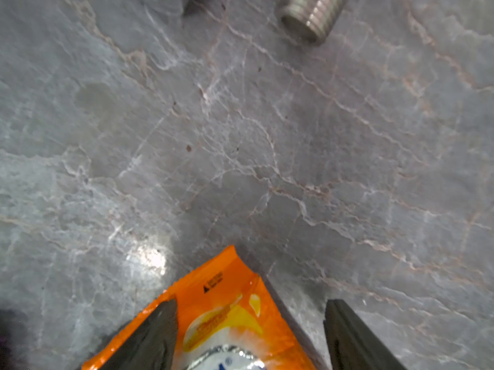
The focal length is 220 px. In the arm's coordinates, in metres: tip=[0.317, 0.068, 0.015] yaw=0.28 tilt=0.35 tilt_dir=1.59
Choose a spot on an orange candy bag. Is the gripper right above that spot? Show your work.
Orange candy bag: at (239, 353)
Going straight down, the gripper lands at: (247, 314)
Error right in the picture ≈ -0.004 m
Error up in the picture ≈ -0.009 m
Picture right, in the arm's axes = (cos(yaw), sin(yaw)) = (cos(0.28), sin(0.28)) = (0.961, 0.276)
Picture up, in the arm's axes = (-sin(yaw), cos(yaw)) = (-0.276, 0.961)
Move = error right × picture right + error up × picture up = -0.004 × (0.961, 0.276) + (-0.009) × (-0.276, 0.961) = (-0.001, -0.010) m
New position = tip + move = (0.317, 0.068) + (-0.001, -0.010) = (0.316, 0.058) m
Distance to move = √((-0.001)² + (-0.010)²) = 0.010 m
Lined up (within 0.02 m)? 0.010 < 0.02, so yes
